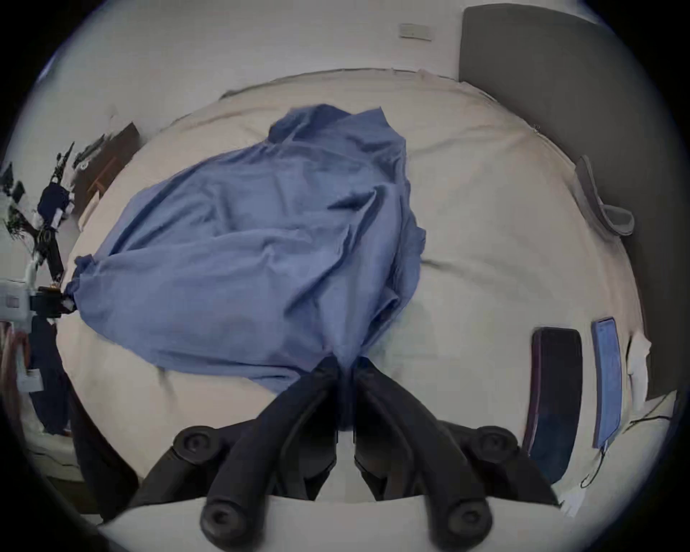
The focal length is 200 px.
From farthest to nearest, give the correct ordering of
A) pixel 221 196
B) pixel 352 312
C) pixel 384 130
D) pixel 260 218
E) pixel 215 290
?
pixel 384 130 > pixel 221 196 > pixel 260 218 > pixel 215 290 > pixel 352 312

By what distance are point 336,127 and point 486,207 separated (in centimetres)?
23.6

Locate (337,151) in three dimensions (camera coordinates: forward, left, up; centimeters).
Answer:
(22.6, 0.9, 15.7)

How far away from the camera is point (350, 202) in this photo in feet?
0.58

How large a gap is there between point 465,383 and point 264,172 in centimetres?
30.3

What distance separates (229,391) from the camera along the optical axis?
126 millimetres

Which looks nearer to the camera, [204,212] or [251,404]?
[251,404]

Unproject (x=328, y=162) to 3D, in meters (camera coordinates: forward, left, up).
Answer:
(0.218, 0.019, 0.135)

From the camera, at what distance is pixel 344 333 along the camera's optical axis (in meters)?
0.12

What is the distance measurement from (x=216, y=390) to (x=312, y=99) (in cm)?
61.7

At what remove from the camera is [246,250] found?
0.17m

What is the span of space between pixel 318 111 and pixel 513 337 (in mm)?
377

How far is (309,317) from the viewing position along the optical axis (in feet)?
0.43

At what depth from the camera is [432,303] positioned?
5.84 inches

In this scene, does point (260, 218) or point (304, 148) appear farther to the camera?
point (304, 148)

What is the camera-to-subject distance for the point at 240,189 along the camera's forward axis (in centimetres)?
21.6

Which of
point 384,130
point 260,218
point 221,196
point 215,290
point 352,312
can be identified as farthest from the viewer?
point 384,130

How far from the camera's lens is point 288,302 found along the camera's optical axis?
0.13 meters

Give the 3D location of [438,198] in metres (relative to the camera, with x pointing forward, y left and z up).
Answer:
(0.197, -0.101, 0.084)

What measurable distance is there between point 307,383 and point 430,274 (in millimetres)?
127

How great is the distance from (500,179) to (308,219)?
268mm

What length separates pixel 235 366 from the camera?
0.13 meters

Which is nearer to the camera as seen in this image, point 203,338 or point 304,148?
point 203,338
